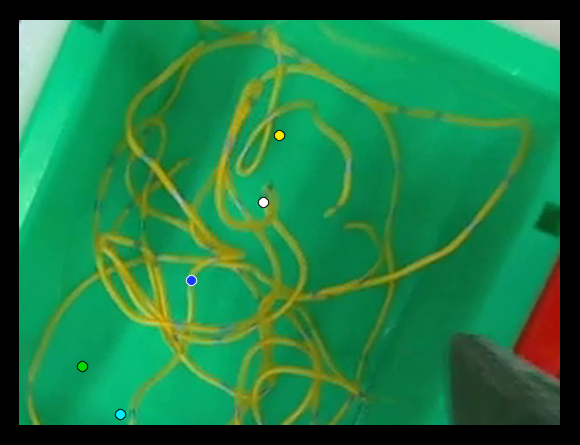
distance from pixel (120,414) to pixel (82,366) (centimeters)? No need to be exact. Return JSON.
{"estimate_cm": 2}

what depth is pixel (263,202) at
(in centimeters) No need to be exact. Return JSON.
{"estimate_cm": 26}

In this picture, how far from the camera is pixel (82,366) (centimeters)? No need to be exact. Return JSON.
{"estimate_cm": 26}

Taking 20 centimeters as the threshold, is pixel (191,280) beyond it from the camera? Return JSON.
{"estimate": true}

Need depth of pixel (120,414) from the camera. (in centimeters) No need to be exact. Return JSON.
{"estimate_cm": 26}

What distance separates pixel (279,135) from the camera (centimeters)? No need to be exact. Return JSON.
{"estimate_cm": 26}

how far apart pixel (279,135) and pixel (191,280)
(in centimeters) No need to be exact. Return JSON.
{"estimate_cm": 5}

